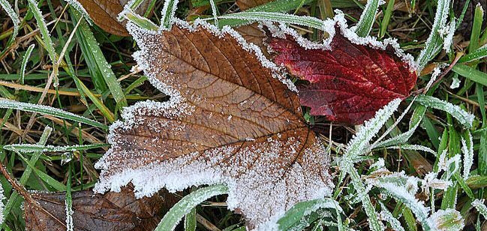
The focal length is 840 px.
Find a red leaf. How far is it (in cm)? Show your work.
Location: (345, 78)
Edges: (275, 62), (409, 89)
Size in pixels = sqrt((409 - 275)**2 + (89 - 62)**2) = 137 px
Real size ~ 4.5 cm
Distance = focal length * real size / size in pixels = 840 * 4.5 / 137 = 27.6 cm
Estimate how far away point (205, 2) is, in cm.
29.6
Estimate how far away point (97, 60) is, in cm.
29.3
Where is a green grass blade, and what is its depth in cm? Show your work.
Location: (276, 18)
Edges: (218, 17), (322, 22)
Size in pixels = sqrt((322 - 218)**2 + (22 - 17)**2) = 104 px
Real size ~ 3.5 cm
Distance = focal length * real size / size in pixels = 840 * 3.5 / 104 = 28.3 cm
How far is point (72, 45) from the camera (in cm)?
30.0
